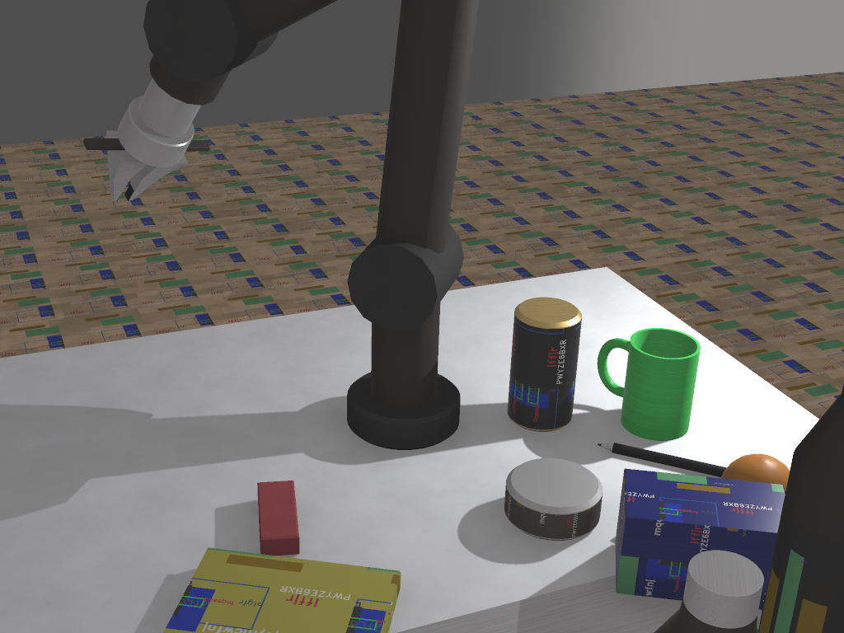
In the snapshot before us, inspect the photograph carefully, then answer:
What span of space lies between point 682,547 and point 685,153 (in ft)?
14.246

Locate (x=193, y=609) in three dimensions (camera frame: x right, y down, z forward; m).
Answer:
(-0.174, 0.223, 0.886)

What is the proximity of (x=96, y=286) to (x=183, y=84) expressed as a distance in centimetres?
273.2

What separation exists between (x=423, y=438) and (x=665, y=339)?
270 mm

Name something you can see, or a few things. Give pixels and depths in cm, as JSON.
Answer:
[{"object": "pen", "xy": [664, 459], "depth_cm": 111.2}, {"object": "box", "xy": [690, 527], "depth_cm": 90.2}]

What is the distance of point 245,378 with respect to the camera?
1.247 m

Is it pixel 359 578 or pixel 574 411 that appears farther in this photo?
pixel 574 411

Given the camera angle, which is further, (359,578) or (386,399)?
(386,399)

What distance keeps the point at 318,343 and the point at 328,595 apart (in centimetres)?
46.3

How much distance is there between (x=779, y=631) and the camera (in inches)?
32.03

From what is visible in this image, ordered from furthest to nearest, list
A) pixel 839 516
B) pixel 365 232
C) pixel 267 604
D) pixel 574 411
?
pixel 365 232
pixel 574 411
pixel 267 604
pixel 839 516

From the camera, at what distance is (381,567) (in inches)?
37.94

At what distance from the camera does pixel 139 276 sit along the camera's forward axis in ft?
12.170

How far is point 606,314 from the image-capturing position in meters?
1.419

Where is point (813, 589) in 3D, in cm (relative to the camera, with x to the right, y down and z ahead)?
(26.3, 18.3, 78.1)

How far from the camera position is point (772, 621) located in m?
0.819

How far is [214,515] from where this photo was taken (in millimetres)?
1022

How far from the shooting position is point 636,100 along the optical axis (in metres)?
5.824
